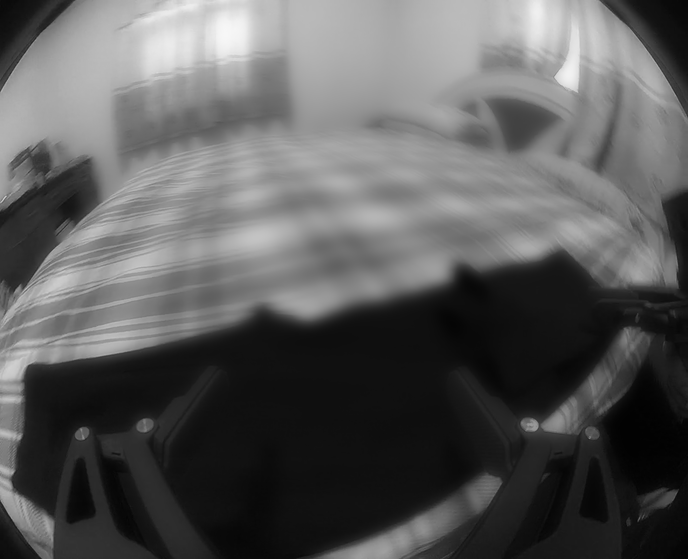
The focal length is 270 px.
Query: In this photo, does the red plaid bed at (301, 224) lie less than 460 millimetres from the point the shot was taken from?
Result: Yes
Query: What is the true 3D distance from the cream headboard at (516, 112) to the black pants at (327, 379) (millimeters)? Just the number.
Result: 1544
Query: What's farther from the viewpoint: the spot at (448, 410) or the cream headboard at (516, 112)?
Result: cream headboard at (516, 112)
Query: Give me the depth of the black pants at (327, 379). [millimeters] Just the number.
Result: 151
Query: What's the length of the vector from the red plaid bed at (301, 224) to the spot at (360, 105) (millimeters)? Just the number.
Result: 2164
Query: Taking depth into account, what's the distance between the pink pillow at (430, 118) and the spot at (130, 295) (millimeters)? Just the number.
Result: 1387
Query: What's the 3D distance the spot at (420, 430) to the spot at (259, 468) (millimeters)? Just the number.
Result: 90
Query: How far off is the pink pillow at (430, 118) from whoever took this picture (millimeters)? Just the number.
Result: 1044
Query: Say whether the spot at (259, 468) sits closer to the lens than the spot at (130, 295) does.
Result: Yes
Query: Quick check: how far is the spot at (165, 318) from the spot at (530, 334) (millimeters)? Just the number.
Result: 307
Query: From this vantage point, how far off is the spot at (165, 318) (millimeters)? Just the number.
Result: 191
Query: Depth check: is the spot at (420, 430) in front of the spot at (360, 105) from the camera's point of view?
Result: Yes
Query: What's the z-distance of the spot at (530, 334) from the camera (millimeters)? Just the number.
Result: 174
